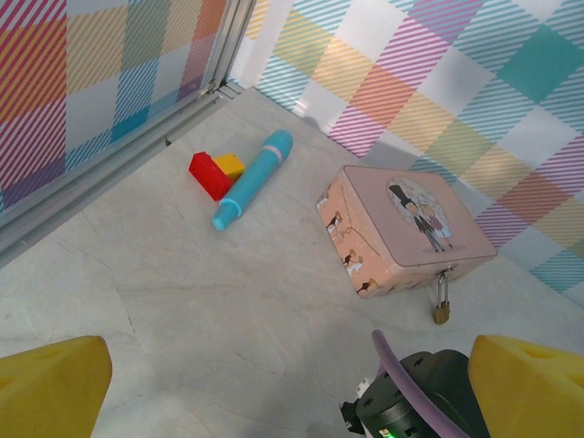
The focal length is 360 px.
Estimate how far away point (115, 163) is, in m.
0.488
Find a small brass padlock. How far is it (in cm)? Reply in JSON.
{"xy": [443, 309], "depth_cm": 52.2}
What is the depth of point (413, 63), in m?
0.609
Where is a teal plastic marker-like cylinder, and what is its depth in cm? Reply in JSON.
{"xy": [276, 148], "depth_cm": 55.7}
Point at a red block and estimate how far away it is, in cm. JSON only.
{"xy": [203, 168], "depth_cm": 47.8}
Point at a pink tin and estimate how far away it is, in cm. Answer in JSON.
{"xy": [400, 228], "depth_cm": 48.8}
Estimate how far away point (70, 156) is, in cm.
45.4
